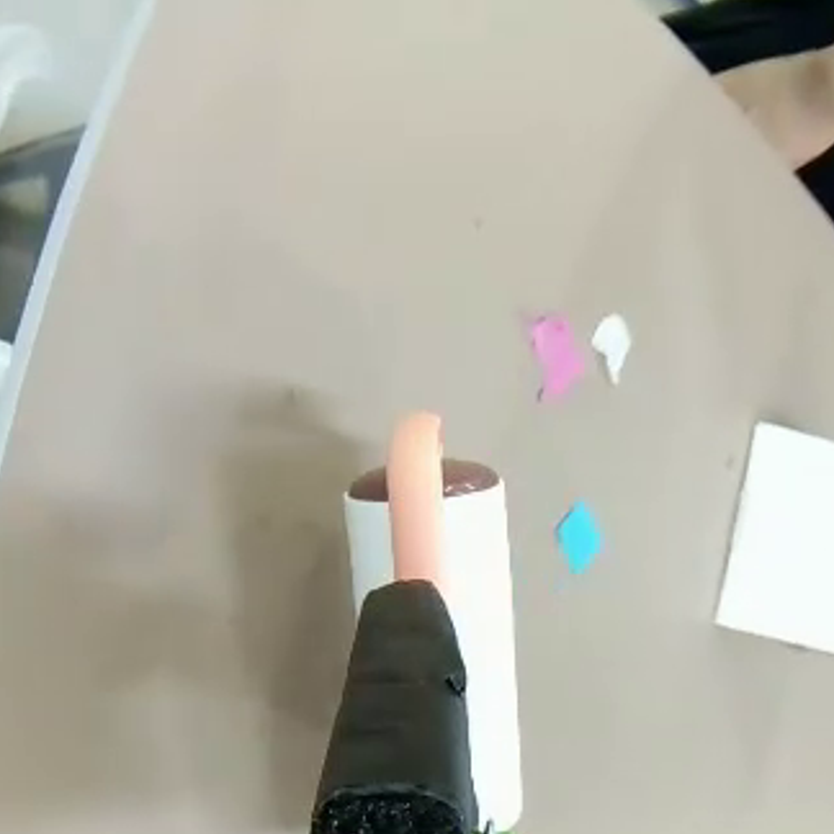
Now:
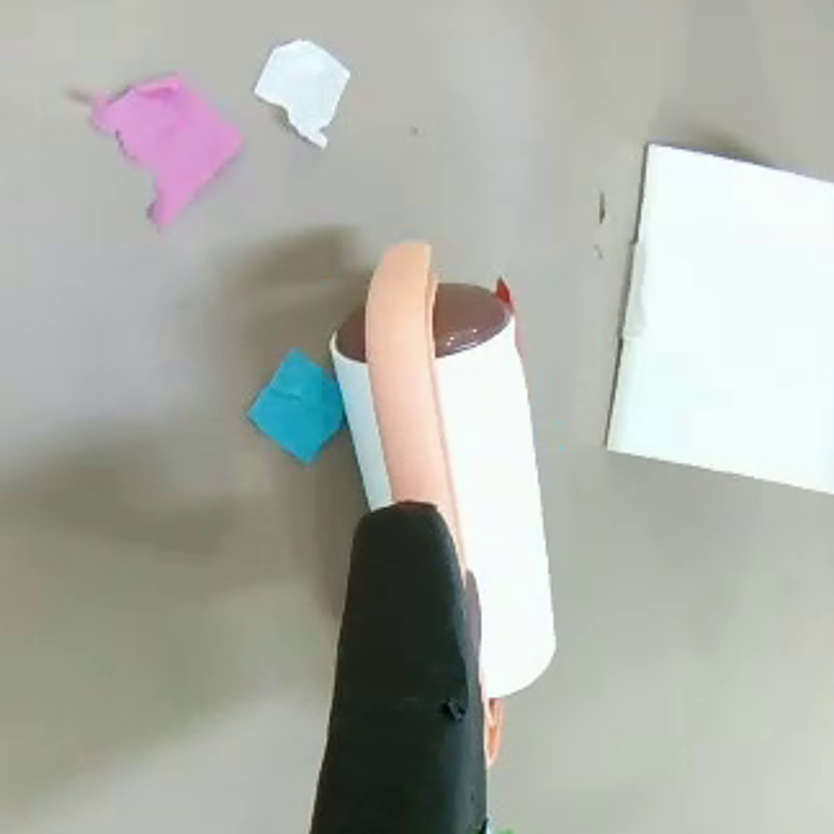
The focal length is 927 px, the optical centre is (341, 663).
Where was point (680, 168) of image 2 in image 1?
[774, 437]
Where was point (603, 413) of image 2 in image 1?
[714, 596]
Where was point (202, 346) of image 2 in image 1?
[545, 479]
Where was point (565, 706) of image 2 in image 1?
[666, 817]
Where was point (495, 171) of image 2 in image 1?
[683, 420]
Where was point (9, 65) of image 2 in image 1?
[496, 280]
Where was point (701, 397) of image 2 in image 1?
[778, 590]
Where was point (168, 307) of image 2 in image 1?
[535, 450]
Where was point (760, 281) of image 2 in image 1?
[819, 515]
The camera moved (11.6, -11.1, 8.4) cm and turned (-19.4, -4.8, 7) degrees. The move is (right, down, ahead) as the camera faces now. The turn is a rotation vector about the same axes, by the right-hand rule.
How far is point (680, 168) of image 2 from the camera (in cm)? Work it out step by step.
Match in image 1: (774, 437)
Lens distortion: too large to triangulate
Estimated depth ≈ 25.0 cm
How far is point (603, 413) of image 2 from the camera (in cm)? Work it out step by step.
Match in image 1: (714, 596)
Lens distortion: too large to triangulate
Estimated depth ≈ 28.8 cm
